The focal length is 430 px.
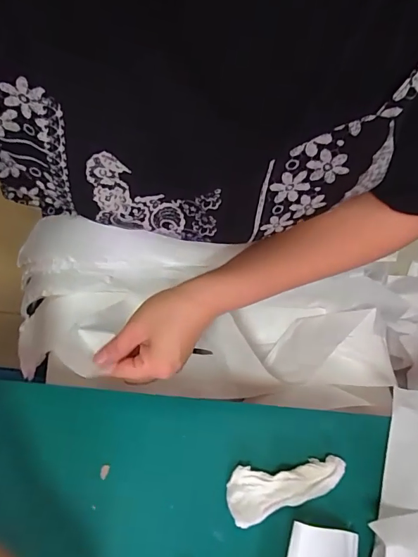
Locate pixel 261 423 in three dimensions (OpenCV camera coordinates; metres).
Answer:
(0.044, 0.121, 0.360)

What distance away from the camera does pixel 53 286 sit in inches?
20.00

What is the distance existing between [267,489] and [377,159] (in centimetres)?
25.9

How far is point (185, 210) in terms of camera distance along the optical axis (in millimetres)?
303

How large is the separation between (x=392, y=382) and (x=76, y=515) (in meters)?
0.36

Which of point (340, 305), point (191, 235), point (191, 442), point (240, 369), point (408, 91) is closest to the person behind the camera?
point (408, 91)

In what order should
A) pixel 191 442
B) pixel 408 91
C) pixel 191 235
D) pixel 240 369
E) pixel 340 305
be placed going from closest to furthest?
pixel 408 91, pixel 191 235, pixel 191 442, pixel 240 369, pixel 340 305

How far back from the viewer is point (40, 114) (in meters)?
0.24

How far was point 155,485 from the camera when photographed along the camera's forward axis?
351 millimetres

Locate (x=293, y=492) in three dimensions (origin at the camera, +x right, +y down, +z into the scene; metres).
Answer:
(0.067, 0.170, 0.342)

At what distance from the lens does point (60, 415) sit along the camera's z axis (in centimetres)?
35.7

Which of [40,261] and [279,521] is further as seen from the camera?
[40,261]

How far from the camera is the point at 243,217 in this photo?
0.981 feet

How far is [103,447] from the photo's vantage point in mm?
357

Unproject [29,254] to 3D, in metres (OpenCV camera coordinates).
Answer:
(-0.234, -0.031, 0.562)

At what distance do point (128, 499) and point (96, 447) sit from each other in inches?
1.91

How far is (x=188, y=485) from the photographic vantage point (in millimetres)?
350

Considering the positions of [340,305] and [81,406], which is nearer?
[81,406]

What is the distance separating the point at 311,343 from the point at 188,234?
234 millimetres

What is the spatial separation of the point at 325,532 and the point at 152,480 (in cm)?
13.8

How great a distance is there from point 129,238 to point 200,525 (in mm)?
266

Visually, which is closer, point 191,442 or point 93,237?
point 191,442

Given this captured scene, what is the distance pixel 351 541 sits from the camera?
0.32 meters
